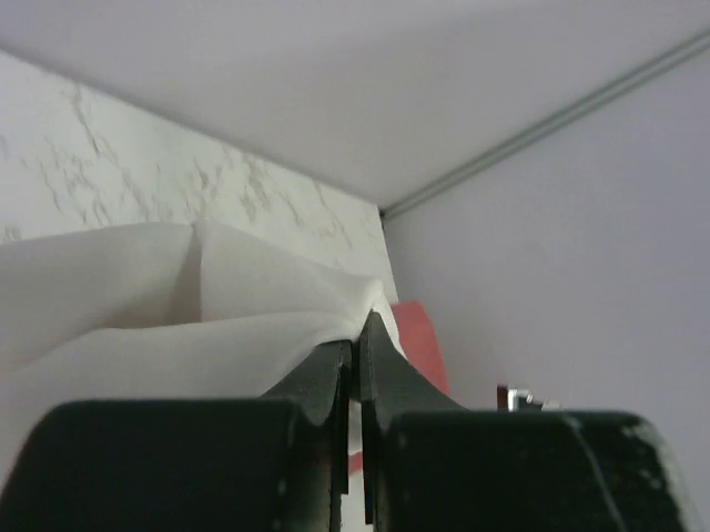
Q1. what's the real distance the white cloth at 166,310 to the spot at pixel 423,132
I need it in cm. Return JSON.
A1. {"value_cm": 70.6}

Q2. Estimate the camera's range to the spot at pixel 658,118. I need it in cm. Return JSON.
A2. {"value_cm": 73.3}

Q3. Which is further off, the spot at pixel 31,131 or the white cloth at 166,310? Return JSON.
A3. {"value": "spot at pixel 31,131"}

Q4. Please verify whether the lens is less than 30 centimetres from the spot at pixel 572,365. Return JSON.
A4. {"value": false}

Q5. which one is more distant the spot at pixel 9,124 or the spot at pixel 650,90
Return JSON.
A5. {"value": "spot at pixel 650,90"}

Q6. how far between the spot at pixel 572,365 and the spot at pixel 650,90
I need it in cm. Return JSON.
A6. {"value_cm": 49.8}

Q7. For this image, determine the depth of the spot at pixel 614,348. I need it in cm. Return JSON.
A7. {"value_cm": 72.5}

